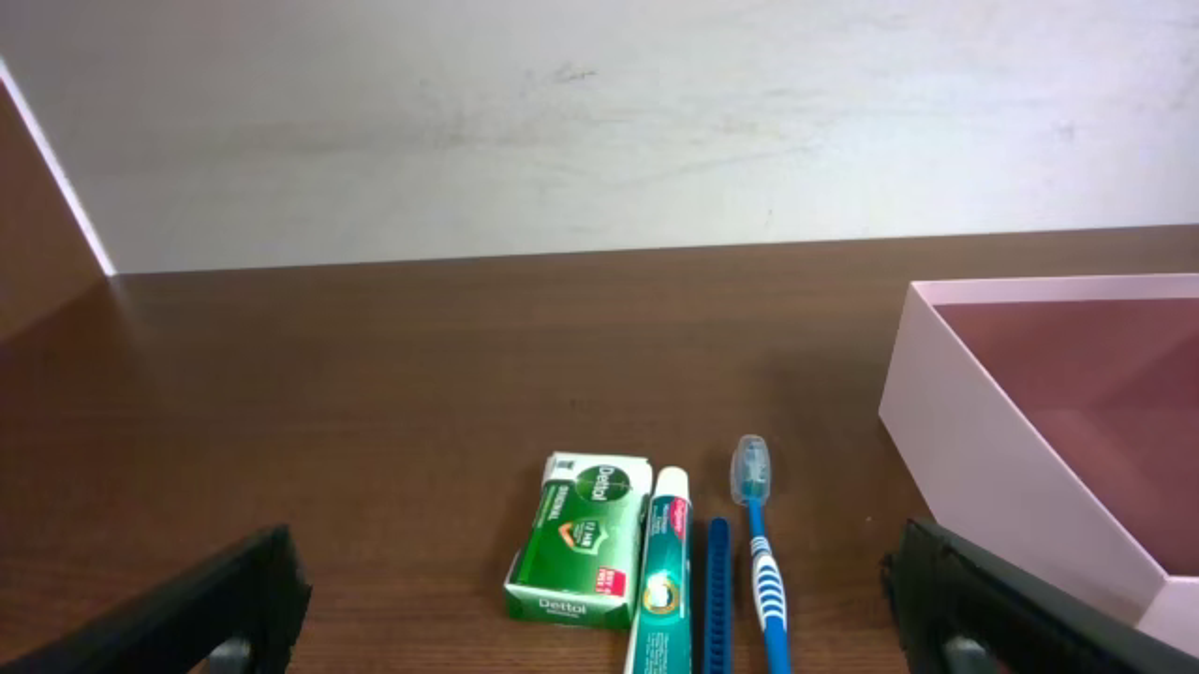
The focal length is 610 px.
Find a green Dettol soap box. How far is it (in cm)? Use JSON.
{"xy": [572, 573], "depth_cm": 26.4}
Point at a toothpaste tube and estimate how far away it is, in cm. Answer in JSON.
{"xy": [660, 643], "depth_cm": 24.8}
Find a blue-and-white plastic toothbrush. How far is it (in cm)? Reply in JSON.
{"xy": [752, 459], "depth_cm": 32.5}
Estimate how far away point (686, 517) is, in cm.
29.9
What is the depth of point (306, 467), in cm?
37.6
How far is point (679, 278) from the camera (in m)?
0.571
